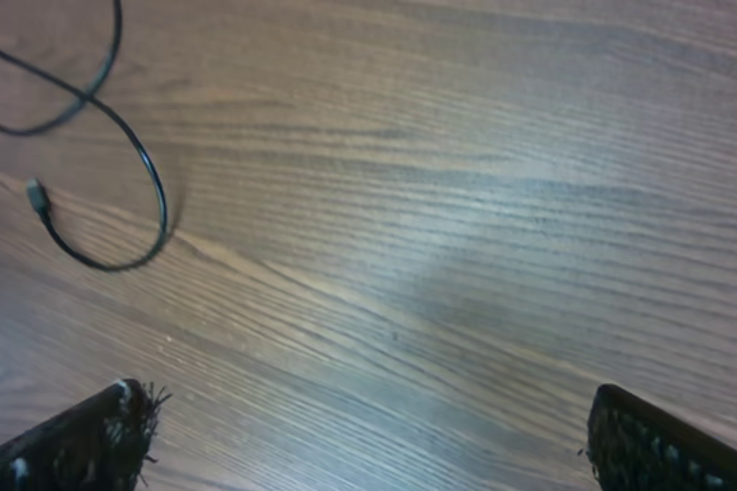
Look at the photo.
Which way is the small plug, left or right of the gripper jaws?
Confirmed: left.
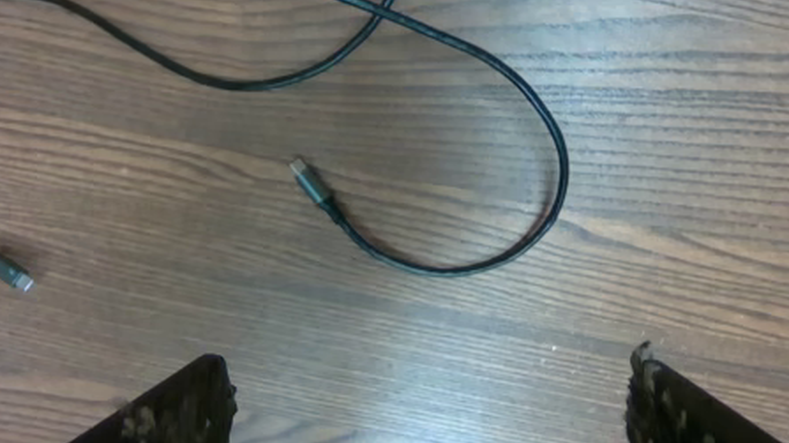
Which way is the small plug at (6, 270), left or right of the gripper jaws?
Confirmed: left.
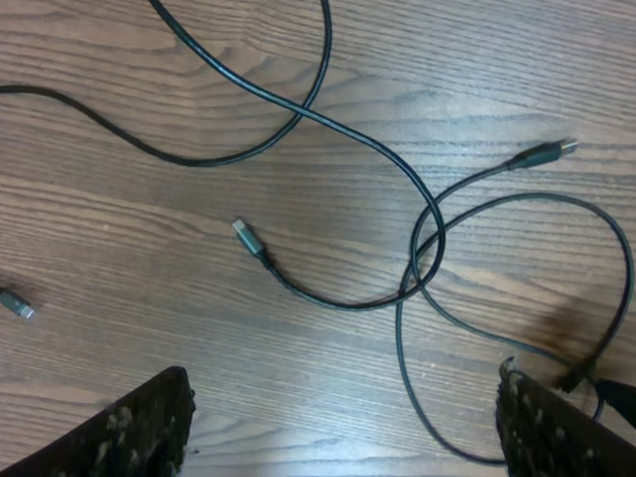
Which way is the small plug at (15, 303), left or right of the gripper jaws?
Confirmed: left.
